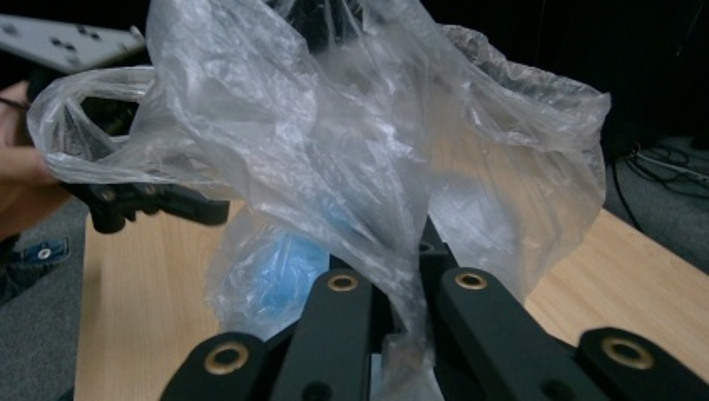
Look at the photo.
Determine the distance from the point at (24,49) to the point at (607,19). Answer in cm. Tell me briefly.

151.8cm or so.

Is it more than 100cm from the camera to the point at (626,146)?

yep

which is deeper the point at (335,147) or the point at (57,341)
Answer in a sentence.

The point at (57,341) is deeper.

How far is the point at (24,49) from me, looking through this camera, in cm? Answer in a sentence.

It's roughly 19.7cm from the lens.

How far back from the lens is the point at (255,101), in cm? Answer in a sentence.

That's 10.2cm.

